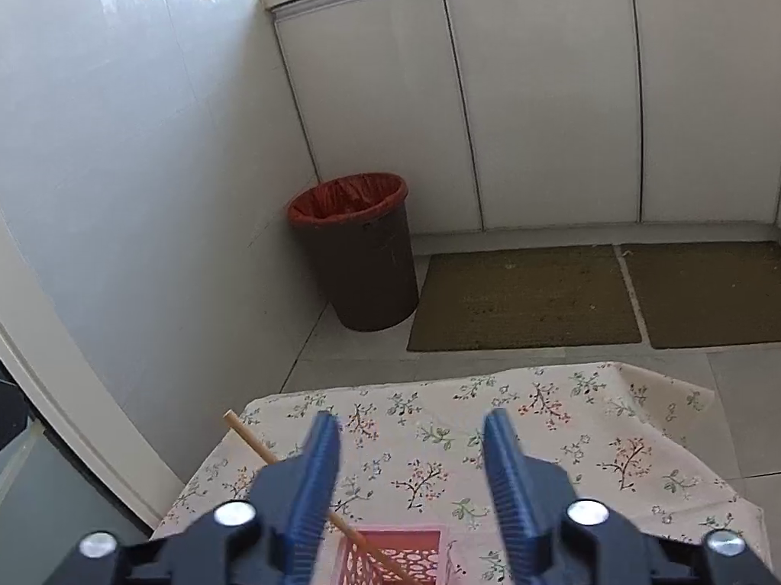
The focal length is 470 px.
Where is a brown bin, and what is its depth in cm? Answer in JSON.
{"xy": [350, 223], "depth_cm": 88.9}
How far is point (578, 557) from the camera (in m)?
0.068
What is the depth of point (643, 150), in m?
0.940
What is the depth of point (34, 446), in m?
0.319
